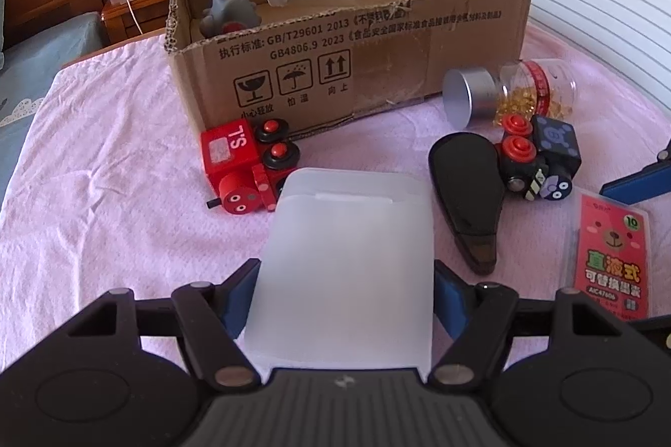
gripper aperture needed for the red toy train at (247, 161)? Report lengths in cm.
5 centimeters
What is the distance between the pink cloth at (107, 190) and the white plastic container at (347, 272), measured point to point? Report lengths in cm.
18 centimeters
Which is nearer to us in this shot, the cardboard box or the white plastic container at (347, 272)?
the white plastic container
